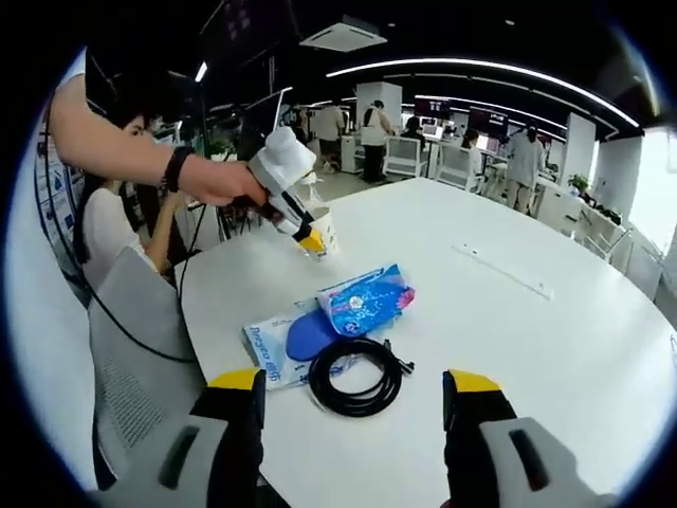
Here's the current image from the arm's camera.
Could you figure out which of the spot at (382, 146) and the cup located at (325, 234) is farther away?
the spot at (382, 146)

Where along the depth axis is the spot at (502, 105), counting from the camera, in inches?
118.6 inches

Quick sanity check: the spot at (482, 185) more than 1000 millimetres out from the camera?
yes

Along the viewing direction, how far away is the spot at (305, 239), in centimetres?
33.5 centimetres

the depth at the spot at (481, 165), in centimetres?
227.0 centimetres

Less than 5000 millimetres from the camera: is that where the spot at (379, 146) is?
yes

